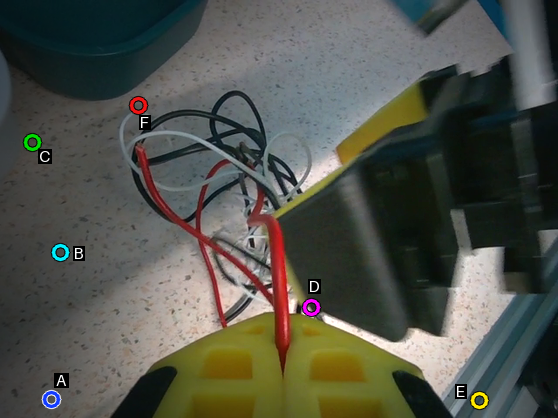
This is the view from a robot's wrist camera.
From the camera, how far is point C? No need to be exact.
About 21 cm.
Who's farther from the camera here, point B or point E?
Point E.
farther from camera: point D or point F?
Point F.
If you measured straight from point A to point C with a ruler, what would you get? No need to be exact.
About 15 cm.
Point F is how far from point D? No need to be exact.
About 20 cm.
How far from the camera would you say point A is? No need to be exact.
About 18 cm.
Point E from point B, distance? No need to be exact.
About 33 cm.
